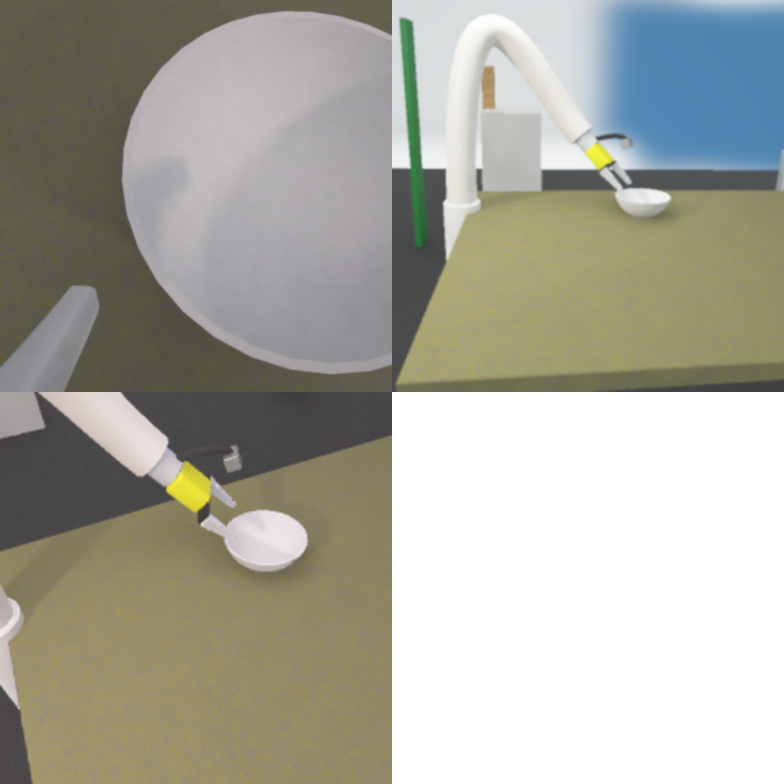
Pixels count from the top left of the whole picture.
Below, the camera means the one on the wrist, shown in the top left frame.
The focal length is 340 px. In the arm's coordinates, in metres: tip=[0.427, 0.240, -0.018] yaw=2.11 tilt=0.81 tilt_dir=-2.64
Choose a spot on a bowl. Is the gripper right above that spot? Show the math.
Bowl: at (312, 190)
Spot straight below the gripper: (250, 305)
Error right in the image ~ 0.032 m
Error up in the image ~ 0.055 m
Image right, in the arm's axes = (cos(yaw), sin(yaw)) = (cos(2.11), sin(2.11)) = (-0.513, 0.858)
Image up, in the arm's axes = (-sin(yaw), cos(yaw)) = (-0.858, -0.513)
Move = error right * image right + error up * image up = 0.032 * (-0.513, 0.858) + 0.055 * (-0.858, -0.513) = (-0.064, -0.001) m
New position = tip + move = (0.427, 0.240) + (-0.064, -0.001) = (0.363, 0.239) m
Distance to move = sqrt((-0.064)**2 + (-0.001)**2) = 0.064 m
Lined up (within 0.02 m)? 0.064 >= 0.02, so no
